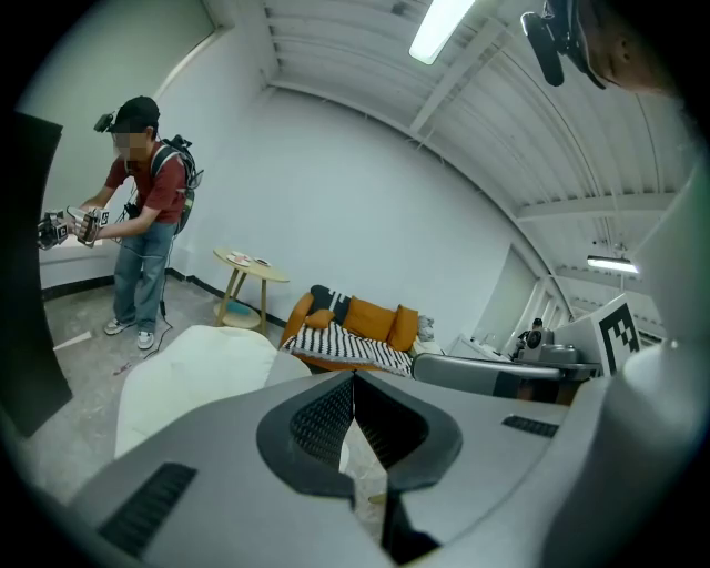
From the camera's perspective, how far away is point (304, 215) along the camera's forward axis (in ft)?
5.514

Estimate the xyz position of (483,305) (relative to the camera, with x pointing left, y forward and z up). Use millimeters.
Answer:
(-1932, 2130, -285)

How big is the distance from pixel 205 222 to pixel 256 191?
0.727 meters

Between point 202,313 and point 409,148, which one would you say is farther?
point 409,148

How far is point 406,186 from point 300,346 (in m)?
1.984

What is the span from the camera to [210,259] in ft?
5.296

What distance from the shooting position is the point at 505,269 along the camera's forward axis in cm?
210.6

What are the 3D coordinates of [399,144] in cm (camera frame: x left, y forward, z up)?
(-56.6, 164.3, 172.3)

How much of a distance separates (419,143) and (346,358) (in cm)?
244.5

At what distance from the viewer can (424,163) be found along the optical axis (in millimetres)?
1711

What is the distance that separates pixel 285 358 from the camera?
761 millimetres

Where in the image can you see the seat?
(190,372)

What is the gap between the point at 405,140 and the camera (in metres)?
1.635

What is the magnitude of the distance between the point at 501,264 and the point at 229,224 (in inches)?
146.36

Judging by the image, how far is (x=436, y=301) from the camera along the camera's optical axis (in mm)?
2004

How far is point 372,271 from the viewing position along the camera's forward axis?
185.5 cm

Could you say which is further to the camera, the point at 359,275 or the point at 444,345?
the point at 444,345

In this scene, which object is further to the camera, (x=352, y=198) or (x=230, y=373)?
(x=352, y=198)
